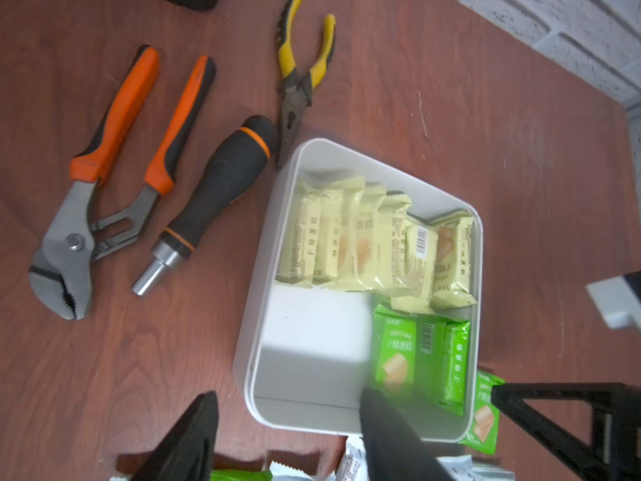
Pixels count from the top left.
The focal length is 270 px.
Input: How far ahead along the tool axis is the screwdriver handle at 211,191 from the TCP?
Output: 12.7 centimeters
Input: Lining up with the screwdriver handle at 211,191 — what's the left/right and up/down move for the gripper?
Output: left: 5.8 centimeters / up: 3.3 centimeters
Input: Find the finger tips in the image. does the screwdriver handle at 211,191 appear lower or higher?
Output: higher
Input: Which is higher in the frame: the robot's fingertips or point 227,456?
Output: the robot's fingertips
